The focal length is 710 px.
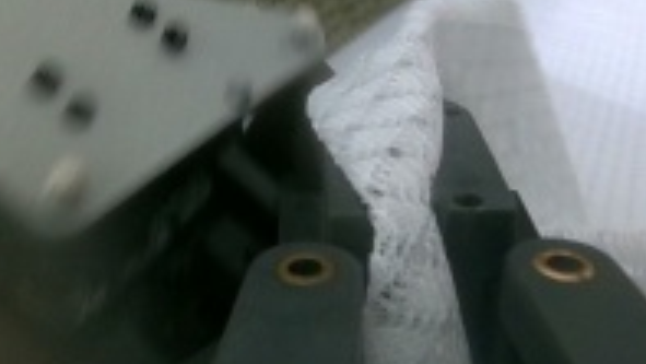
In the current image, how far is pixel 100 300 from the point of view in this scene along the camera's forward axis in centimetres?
14.4

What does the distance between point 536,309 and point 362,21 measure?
0.33 metres

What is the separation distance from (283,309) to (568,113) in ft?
0.91

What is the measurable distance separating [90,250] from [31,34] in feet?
0.17

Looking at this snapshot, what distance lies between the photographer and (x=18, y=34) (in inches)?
4.14

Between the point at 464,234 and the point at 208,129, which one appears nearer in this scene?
the point at 464,234

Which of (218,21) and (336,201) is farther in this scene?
(218,21)

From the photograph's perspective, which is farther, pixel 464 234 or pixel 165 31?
pixel 165 31

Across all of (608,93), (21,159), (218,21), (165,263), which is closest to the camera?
(21,159)

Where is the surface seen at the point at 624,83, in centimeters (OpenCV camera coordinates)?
(13.7, -4.5, 31.8)

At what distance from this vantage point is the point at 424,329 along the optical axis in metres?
0.08

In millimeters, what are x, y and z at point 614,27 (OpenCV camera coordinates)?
(143, -76, 342)

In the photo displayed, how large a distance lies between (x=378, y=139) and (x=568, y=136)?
0.23 metres

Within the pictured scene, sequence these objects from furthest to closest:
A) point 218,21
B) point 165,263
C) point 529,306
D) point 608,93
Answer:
point 608,93 → point 165,263 → point 218,21 → point 529,306

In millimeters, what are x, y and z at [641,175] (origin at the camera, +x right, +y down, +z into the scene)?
(129, -3, 287)

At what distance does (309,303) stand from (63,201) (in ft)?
0.15

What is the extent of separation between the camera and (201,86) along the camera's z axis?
0.371ft

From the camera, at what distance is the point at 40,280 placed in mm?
142

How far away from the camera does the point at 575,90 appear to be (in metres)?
0.32

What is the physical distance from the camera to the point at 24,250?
5.59 inches

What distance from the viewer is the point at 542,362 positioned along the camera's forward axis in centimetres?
6.5

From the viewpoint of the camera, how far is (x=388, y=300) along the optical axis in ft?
0.27
